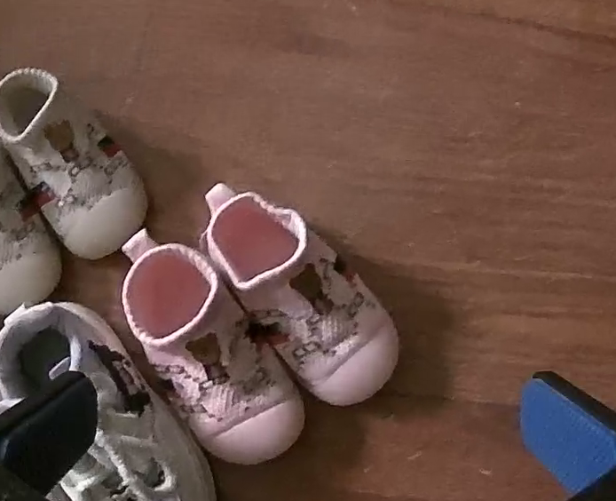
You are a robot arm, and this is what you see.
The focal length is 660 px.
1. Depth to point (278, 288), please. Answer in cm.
I'd say 35.3 cm.
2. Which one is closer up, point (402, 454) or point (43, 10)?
It looks like point (402, 454) is nearer.
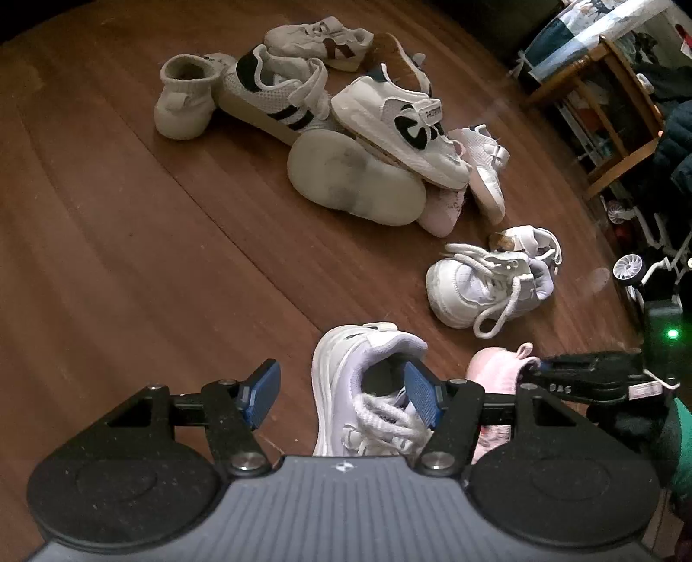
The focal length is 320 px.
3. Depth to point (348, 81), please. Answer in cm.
I'd say 39.9 cm.
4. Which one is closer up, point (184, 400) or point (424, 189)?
It looks like point (184, 400) is nearer.
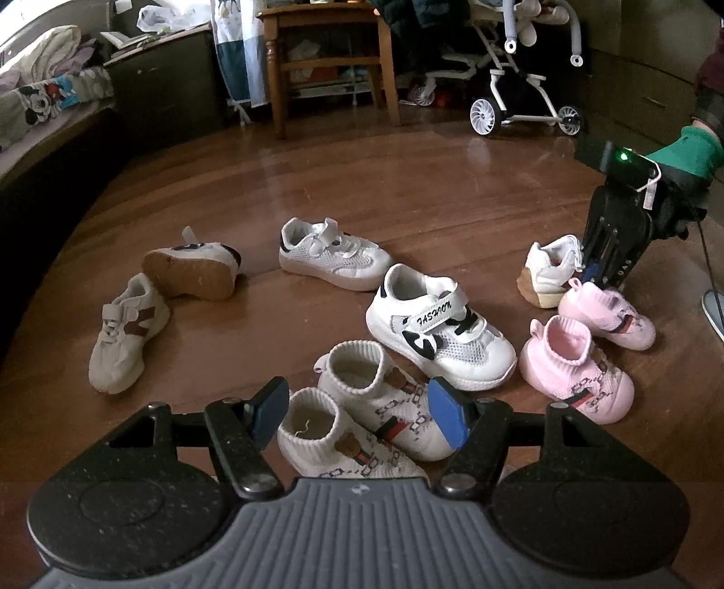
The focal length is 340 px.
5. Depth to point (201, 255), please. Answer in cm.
I'd say 40.1 cm.
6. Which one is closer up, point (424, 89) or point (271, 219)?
It looks like point (271, 219) is nearer.
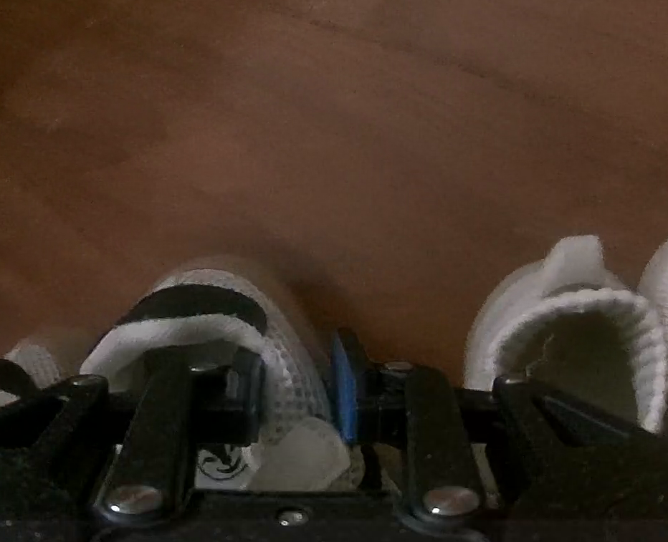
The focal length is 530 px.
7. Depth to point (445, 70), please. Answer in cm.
I'd say 16.8 cm.
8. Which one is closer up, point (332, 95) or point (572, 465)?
It looks like point (572, 465) is nearer.
